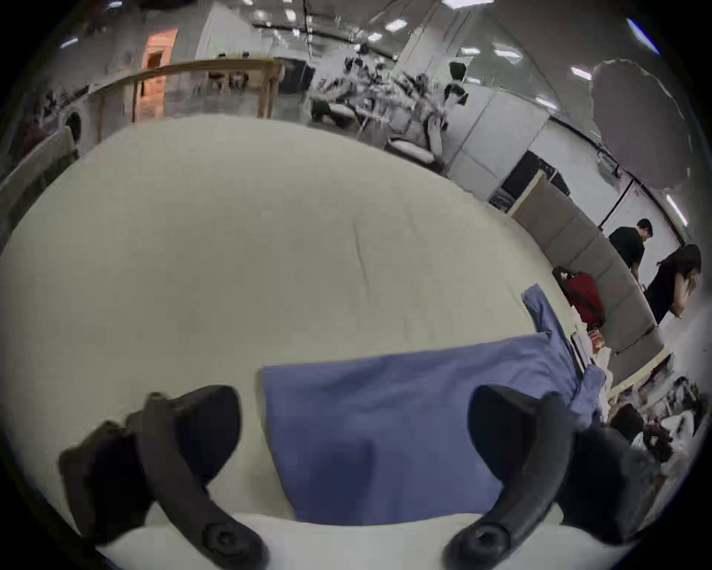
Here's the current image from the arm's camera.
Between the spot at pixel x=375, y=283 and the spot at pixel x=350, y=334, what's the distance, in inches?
2.6 inches
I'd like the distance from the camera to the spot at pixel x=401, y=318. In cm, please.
19.6 centimeters
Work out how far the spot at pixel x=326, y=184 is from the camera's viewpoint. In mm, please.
318 millimeters
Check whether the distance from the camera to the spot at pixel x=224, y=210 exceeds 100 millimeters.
yes
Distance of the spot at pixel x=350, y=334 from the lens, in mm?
166 millimeters
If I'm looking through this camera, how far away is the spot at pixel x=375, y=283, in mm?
213 millimeters
